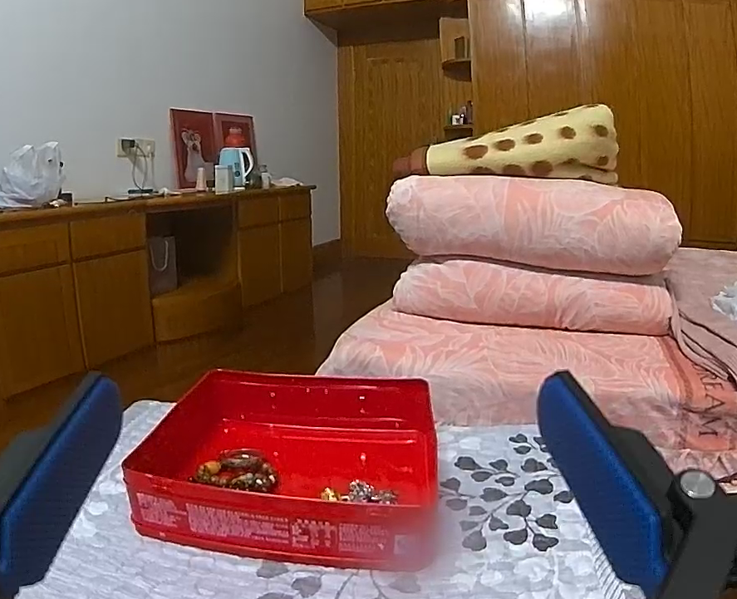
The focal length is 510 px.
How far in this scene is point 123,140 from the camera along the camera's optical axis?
2.199 meters

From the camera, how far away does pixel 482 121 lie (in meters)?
3.244

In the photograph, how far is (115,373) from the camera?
1.717m

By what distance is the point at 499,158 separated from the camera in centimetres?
104.4

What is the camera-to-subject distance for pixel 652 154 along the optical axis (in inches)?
112.33

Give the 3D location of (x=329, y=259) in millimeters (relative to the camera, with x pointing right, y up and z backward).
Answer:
(-312, 318, -4072)

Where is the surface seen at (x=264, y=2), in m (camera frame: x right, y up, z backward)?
(-0.698, 2.036, -3.033)

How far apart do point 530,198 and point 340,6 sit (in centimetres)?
316.8

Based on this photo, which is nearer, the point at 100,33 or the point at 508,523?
the point at 508,523

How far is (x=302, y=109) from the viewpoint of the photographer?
143.77 inches

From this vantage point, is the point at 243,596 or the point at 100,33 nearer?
the point at 243,596

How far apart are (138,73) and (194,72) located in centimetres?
44.5

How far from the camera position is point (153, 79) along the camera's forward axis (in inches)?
90.52

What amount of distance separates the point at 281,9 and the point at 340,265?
1.974 metres

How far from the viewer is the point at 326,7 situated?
3.431 metres

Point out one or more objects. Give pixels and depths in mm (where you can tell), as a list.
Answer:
- red open tin (279, 524): 345 mm
- brown bead bracelet (238, 470)
- bed (703, 383): 754 mm
- wooden desk (130, 267): 1823 mm

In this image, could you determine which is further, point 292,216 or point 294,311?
point 292,216

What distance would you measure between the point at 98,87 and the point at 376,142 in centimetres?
248.3
